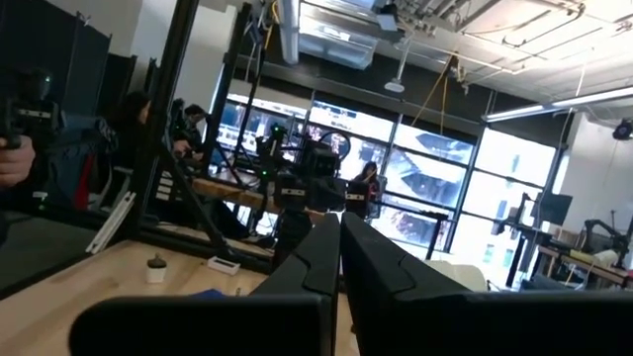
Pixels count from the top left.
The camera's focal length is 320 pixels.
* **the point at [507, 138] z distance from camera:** 4.26 m
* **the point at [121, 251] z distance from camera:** 0.65 m
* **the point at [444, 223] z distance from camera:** 4.30 m
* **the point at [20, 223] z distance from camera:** 0.65 m
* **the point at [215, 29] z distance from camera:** 3.50 m
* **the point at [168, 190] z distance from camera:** 1.80 m
